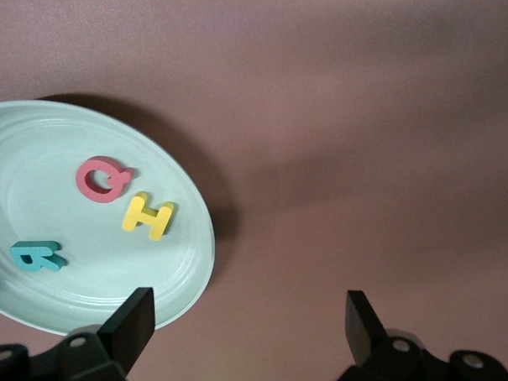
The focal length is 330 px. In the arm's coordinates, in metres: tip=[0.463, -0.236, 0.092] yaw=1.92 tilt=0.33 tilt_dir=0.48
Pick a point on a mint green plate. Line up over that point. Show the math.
Mint green plate: pixel (47, 137)
Where the gripper would land: (251, 211)
Error right in the picture: about -0.135 m
Error up in the picture: about 0.066 m
Picture right, in the arm's axes = (cos(yaw), sin(yaw)) = (cos(1.92), sin(1.92)) = (-0.342, 0.940)
Picture up, in the arm's axes = (-sin(yaw), cos(yaw)) = (-0.940, -0.342)
Move = error right * picture right + error up * picture up = -0.135 * (-0.342, 0.940) + 0.066 * (-0.940, -0.342) = (-0.016, -0.149) m
Goal = tip + move = (0.463, -0.236) + (-0.016, -0.149) = (0.447, -0.385) m
Distance to move = sqrt((-0.016)^2 + (-0.149)^2) = 0.150 m
Already lined up (within 0.02 m)? 0.150 >= 0.02, so no
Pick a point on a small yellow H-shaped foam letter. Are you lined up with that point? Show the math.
Small yellow H-shaped foam letter: pixel (138, 213)
Where the gripper would land: (251, 211)
Error right in the picture: about -0.082 m
Error up in the picture: about 0.009 m
Picture right, in the arm's axes = (cos(yaw), sin(yaw)) = (cos(1.92), sin(1.92)) = (-0.342, 0.940)
Picture up, in the arm's axes = (-sin(yaw), cos(yaw)) = (-0.940, -0.342)
Move = error right * picture right + error up * picture up = -0.082 * (-0.342, 0.940) + 0.009 * (-0.940, -0.342) = (0.020, -0.080) m
Goal = tip + move = (0.463, -0.236) + (0.020, -0.080) = (0.483, -0.316) m
Distance to move = sqrt(0.020^2 + (-0.080)^2) = 0.082 m
Lined up (within 0.02 m)? 0.082 >= 0.02, so no
